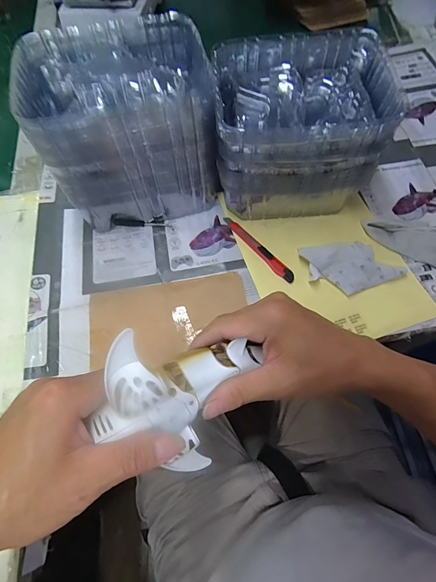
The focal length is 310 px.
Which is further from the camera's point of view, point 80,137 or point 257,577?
point 80,137

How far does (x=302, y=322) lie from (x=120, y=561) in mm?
821

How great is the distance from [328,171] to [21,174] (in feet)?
1.609

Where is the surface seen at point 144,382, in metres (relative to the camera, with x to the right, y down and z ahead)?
(-0.051, 0.064, 0.217)

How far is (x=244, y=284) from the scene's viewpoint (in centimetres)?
42.8

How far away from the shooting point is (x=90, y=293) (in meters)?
0.429

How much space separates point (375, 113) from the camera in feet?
1.243

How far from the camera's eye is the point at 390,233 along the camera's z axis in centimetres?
44.2

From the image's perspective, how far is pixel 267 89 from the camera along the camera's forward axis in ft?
1.214

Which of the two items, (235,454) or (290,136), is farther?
(235,454)

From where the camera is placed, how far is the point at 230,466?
44.6cm

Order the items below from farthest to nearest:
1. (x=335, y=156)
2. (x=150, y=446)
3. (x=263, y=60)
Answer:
1. (x=263, y=60)
2. (x=335, y=156)
3. (x=150, y=446)

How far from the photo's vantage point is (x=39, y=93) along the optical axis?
369mm

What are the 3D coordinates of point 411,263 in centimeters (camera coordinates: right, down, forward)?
(27.1, -3.8, 43.5)

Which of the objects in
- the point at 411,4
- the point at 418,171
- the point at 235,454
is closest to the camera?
the point at 235,454

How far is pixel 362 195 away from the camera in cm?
48.9

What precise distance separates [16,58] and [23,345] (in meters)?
0.331

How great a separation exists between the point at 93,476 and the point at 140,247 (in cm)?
32.5

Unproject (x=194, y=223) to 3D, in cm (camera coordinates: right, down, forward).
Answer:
(-3.6, -10.2, 47.6)

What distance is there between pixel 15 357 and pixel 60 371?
59mm

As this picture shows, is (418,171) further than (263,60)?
Yes

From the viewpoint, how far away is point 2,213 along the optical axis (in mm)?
478

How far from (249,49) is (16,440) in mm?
474
